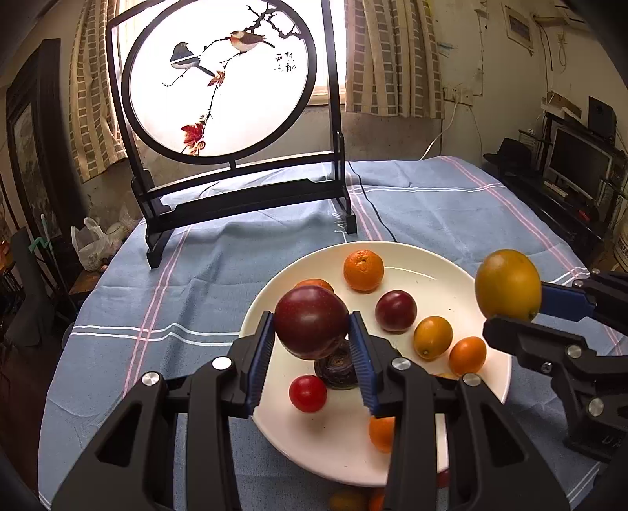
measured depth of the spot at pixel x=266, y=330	10.1 centimeters
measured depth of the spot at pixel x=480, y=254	30.2 centimeters
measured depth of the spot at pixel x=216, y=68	24.7 centimeters
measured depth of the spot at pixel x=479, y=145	95.6 centimeters
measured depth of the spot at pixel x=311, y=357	10.9 centimeters
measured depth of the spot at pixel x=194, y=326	25.1 centimeters
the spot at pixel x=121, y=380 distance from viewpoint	18.8 centimeters
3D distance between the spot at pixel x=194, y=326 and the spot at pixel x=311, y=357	19.9 centimeters
